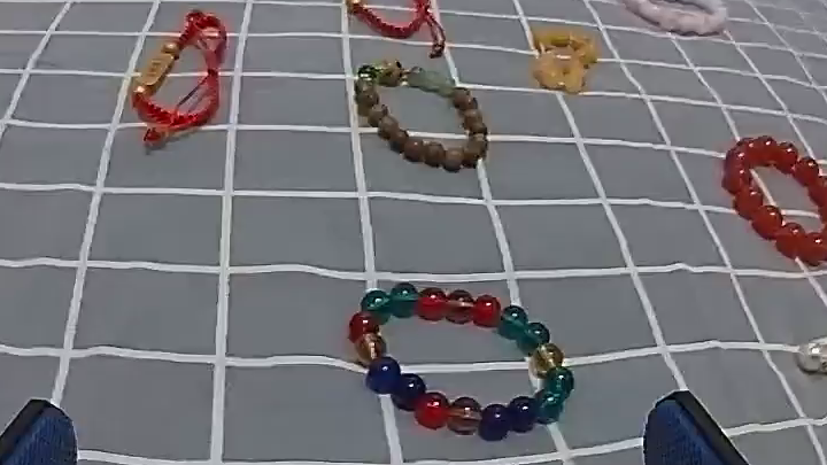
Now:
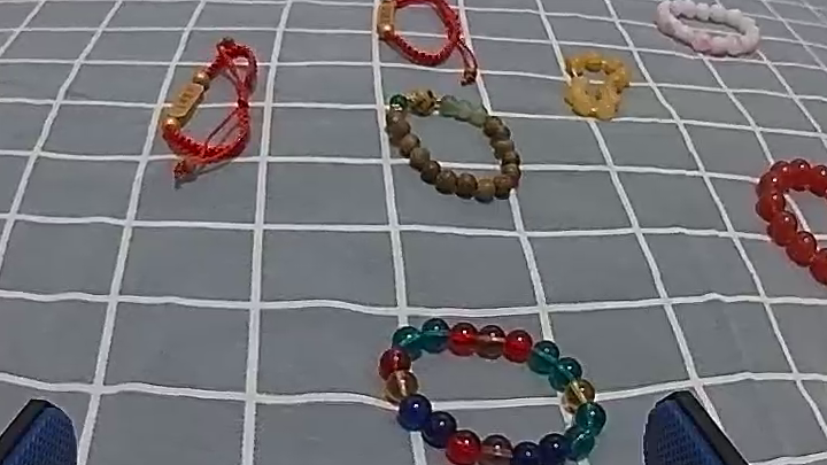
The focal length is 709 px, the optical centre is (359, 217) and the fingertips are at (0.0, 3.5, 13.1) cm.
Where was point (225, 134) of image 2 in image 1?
[194, 102]
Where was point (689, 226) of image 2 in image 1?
[656, 198]
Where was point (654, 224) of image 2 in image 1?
[620, 195]
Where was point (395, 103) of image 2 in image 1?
[364, 74]
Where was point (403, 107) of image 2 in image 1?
[372, 77]
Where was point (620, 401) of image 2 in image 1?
[589, 366]
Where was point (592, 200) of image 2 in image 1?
[559, 170]
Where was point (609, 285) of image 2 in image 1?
[576, 253]
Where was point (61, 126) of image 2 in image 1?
[30, 95]
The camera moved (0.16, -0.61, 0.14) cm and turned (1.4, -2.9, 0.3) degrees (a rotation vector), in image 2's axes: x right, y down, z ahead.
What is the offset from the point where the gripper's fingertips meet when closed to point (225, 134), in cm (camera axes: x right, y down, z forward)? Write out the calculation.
Same point in image 1: (194, 102)
Lens distortion: too large to triangulate
Estimated depth ~ 29.5 cm
Right of the camera = (x - centre x) * depth / focal length = (225 - 359) * 29.5 / 709 = -5.6 cm
Down from the camera = (y - centre y) * depth / focal length = (134 - 217) * 29.5 / 709 = -3.5 cm
From the fingertips = (right, down, depth) - fingertips = (-5.6, -3.5, 29.5) - (0.0, 3.5, 13.1) = (-5.6, -7.0, 16.4) cm
Is that point where the fingertips would close? no
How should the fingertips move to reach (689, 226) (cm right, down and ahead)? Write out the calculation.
Same point in image 1: (656, 198)
Lens distortion: too large to triangulate
Estimated depth ~ 27.5 cm
Right of the camera ~ 13.9 cm
Down from the camera ~ 0.4 cm
From the fingertips = (right, down, depth) - fingertips = (13.9, 0.4, 27.5) - (0.0, 3.5, 13.1) = (13.9, -3.1, 14.4) cm
Is that point where the fingertips would close? no
